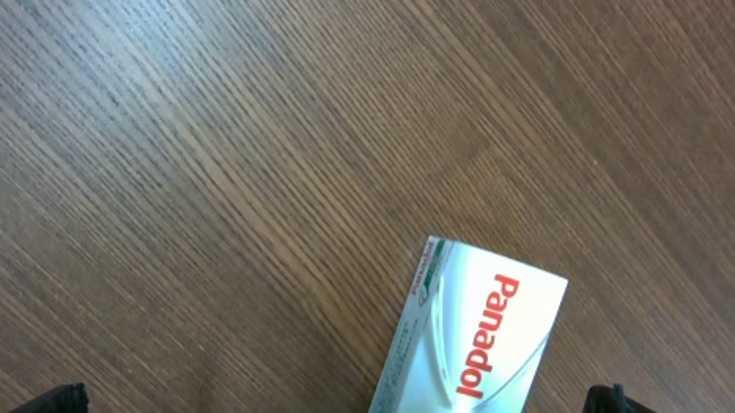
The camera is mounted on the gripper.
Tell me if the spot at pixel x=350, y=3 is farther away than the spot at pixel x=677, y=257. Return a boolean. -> False
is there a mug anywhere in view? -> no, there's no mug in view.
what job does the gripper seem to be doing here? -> it looks like it's moving in to pick up a box of panadol.
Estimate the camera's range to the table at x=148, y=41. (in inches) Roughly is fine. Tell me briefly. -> About 7 in.
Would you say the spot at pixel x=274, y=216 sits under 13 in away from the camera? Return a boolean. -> True
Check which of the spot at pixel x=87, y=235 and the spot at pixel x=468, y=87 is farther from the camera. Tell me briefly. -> That's the spot at pixel x=468, y=87.
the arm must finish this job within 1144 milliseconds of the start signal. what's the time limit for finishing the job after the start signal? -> the time limit is 1144 milliseconds.
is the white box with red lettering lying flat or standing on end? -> lying flat
